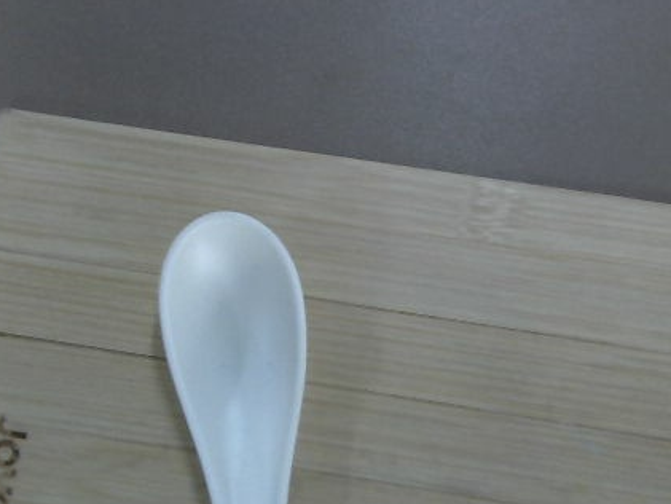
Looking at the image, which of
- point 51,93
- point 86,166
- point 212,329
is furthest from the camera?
point 51,93

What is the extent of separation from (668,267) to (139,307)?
14.5 cm

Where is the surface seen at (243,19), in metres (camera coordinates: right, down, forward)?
(-0.029, -0.073, 0.232)

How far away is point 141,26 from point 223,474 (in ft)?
0.458

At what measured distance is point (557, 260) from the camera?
0.204 metres

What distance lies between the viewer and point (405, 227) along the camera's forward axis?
205 mm

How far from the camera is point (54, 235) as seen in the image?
0.661 ft

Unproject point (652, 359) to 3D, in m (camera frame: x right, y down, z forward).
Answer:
(0.085, 0.029, 0.199)

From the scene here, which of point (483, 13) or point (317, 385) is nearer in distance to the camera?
point (317, 385)

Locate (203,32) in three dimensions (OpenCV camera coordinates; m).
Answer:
(-0.041, -0.069, 0.231)

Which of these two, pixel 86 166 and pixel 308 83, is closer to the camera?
pixel 86 166

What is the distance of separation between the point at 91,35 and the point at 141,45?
0.016 meters

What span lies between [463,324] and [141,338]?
0.285 feet

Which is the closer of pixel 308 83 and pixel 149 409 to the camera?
pixel 149 409

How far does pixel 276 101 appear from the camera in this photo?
22.7 centimetres

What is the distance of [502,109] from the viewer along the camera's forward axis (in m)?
0.228

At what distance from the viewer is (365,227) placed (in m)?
0.205

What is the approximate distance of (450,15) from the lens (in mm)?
234

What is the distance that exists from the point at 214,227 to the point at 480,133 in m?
0.090

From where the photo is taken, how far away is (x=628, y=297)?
202 millimetres

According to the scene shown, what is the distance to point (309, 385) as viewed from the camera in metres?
0.196

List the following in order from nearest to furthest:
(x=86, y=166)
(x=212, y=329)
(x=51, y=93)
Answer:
1. (x=212, y=329)
2. (x=86, y=166)
3. (x=51, y=93)
